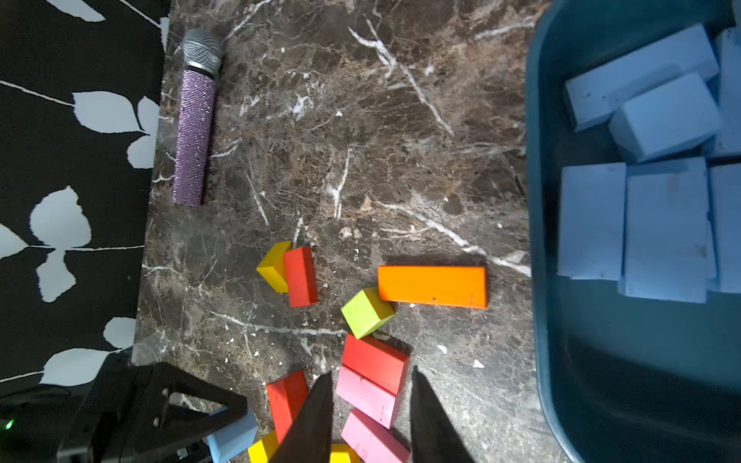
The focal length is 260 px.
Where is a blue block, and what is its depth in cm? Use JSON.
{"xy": [592, 185], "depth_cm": 14.6}
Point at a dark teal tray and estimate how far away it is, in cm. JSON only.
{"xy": [639, 362], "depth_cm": 15.5}
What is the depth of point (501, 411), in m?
0.194
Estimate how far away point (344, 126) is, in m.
0.279
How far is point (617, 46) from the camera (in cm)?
16.2
